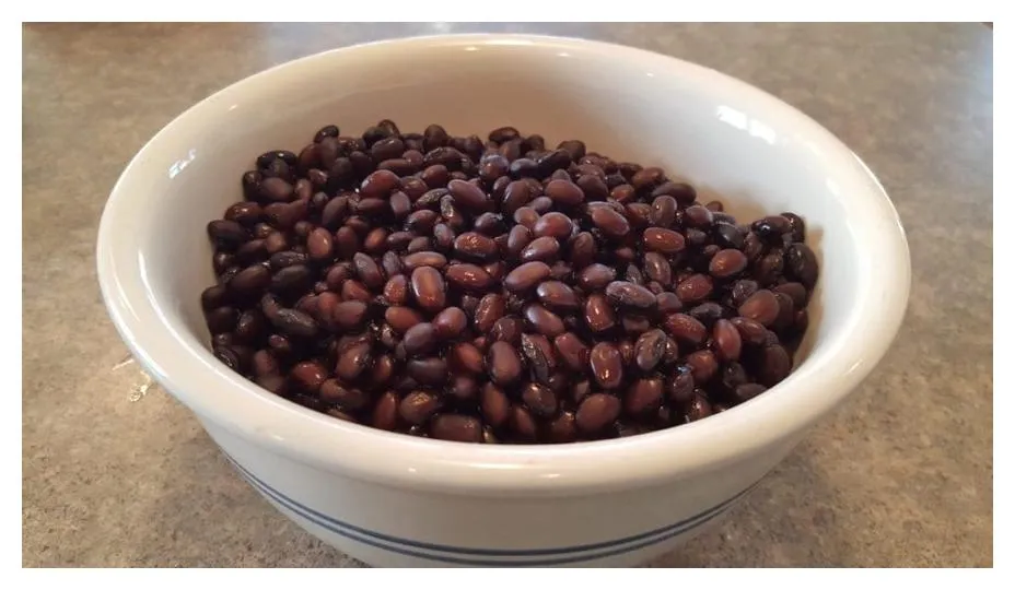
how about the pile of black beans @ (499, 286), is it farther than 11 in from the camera Yes
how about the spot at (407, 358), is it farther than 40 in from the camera No
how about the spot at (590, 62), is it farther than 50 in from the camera No
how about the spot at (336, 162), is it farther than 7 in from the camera Yes
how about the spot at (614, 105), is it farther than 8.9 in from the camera Yes
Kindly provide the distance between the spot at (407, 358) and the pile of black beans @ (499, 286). 37 mm
